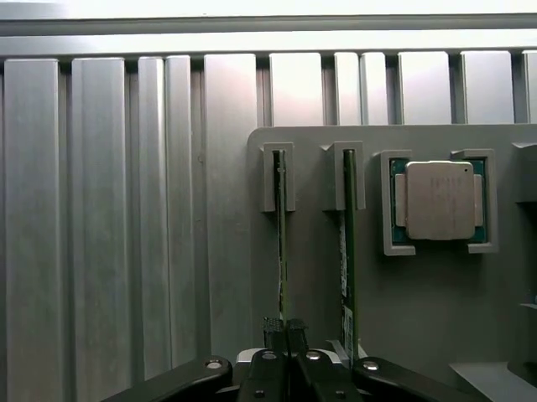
Operator: Before I pick it up, is the processor wider than 3 centimeters? (Y/N)
Robot: Y
Operator: What's the distance between the upright slot post at pixel (277, 177) and the grey holder tray at pixel (419, 327)? A rough figure will do.
Robot: 12 centimeters
